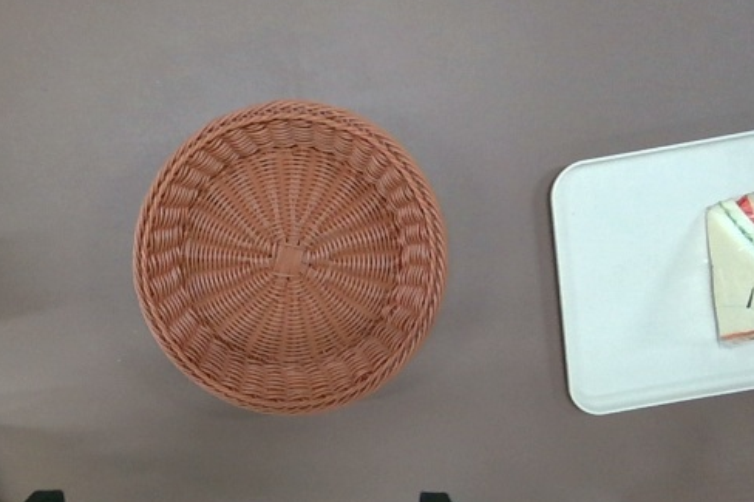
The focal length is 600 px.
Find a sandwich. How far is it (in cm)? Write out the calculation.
Location: (747, 263)
Edge pixels: (741, 195), (750, 339)
Size in the image = √((750 − 741)² + (339 − 195)²) = 144 px
Physical size ≈ 14.5 cm
Distance from the camera = focal length × physical size / size in the image = 600 × 14.5 / 144 = 60.4 cm
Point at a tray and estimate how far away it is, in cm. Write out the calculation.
Location: (628, 286)
Edge pixels: (664, 147), (688, 399)
Size in the image = √((688 − 664)² + (399 − 147)²) = 253 px
Physical size ≈ 26.7 cm
Distance from the camera = focal length × physical size / size in the image = 600 × 26.7 / 253 = 63.3 cm
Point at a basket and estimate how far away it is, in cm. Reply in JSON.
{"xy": [288, 257], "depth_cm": 60.2}
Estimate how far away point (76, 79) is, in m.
0.584
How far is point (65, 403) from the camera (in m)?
0.644
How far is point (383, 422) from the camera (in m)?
0.645
